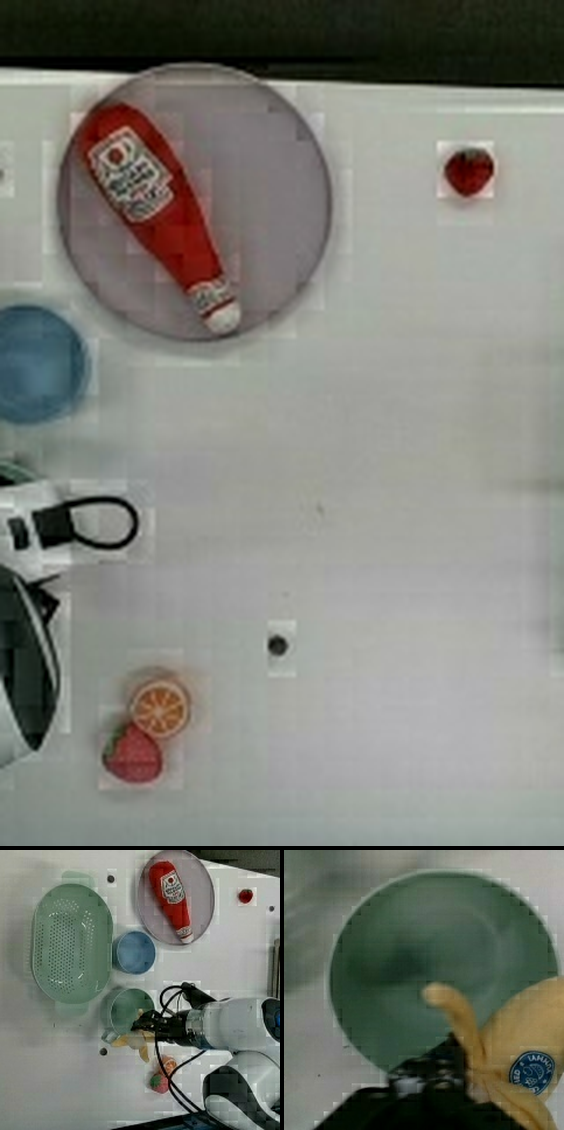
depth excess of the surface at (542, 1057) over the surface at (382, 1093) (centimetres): 4.2
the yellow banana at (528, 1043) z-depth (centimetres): 14.7
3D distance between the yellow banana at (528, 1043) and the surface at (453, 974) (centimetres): 12.7
